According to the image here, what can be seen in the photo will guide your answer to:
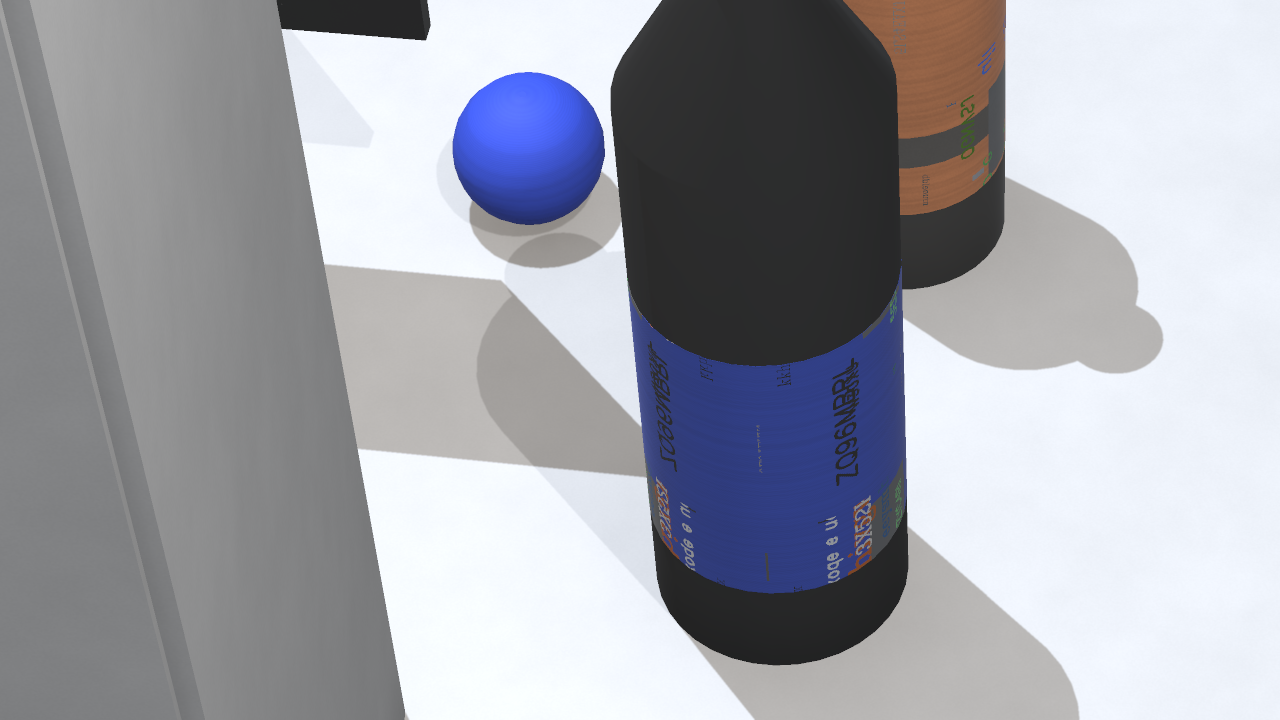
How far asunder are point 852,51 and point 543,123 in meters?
0.291

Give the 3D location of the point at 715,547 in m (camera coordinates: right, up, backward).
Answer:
(0.025, -0.062, -1.341)

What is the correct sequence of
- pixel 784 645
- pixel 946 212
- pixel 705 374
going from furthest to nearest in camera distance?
pixel 946 212 > pixel 784 645 > pixel 705 374

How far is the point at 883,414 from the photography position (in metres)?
1.311

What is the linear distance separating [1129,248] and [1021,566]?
156mm

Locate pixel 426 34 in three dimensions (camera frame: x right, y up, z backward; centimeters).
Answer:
(-7.6, 11.6, -143.5)

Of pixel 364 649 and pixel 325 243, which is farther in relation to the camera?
pixel 325 243

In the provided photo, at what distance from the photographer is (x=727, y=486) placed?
4.308ft

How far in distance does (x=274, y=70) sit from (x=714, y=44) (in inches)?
5.65

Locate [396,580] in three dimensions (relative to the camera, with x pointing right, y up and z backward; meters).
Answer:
(-0.085, -0.077, -1.416)

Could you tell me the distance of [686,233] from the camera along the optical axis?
122.8cm

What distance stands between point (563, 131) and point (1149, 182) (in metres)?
0.223

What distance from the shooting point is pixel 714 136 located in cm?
120.2

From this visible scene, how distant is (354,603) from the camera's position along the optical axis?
49.40 inches

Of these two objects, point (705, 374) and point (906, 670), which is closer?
point (705, 374)

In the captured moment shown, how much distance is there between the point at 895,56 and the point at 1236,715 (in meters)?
0.255

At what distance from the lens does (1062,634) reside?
1382 millimetres

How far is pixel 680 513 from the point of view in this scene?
1.341 metres

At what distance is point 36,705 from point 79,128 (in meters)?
0.181

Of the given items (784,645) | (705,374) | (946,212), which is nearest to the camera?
(705,374)

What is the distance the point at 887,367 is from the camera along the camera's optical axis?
1299 millimetres

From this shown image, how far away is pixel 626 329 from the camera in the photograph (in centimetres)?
148.7

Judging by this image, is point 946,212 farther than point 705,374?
Yes
